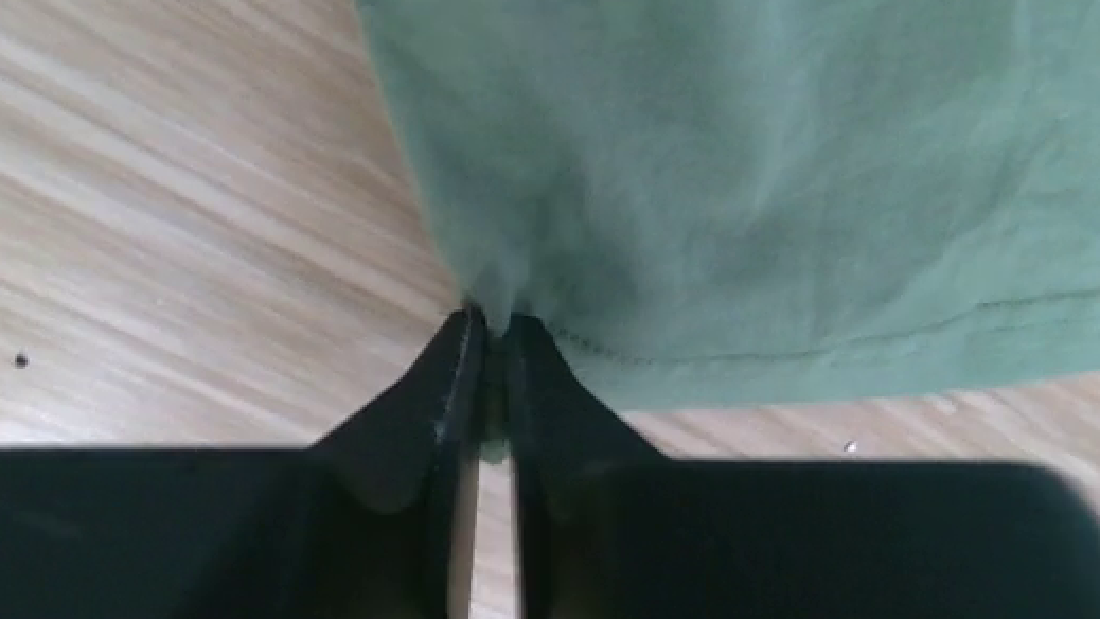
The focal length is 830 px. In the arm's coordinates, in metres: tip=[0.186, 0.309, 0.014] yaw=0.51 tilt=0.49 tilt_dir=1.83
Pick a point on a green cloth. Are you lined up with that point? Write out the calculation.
Green cloth: pixel (772, 32)
Where the gripper would land: (489, 334)
Gap right in the picture ≈ 0.045 m
Gap up in the picture ≈ 0.053 m
Picture right, in the arm's axes = (cos(yaw), sin(yaw)) = (cos(0.51), sin(0.51)) = (0.873, 0.488)
Picture up, in the arm's axes = (-sin(yaw), cos(yaw)) = (-0.488, 0.873)
Move = gap right × picture right + gap up × picture up = 0.045 × (0.873, 0.488) + 0.053 × (-0.488, 0.873) = (0.013, 0.068) m
New position = tip + move = (0.186, 0.309) + (0.013, 0.068) = (0.199, 0.377) m
Distance to move = √(0.013² + 0.068²) = 0.069 m
Lined up (within 0.02 m)? 0.069 ≥ 0.02, so no
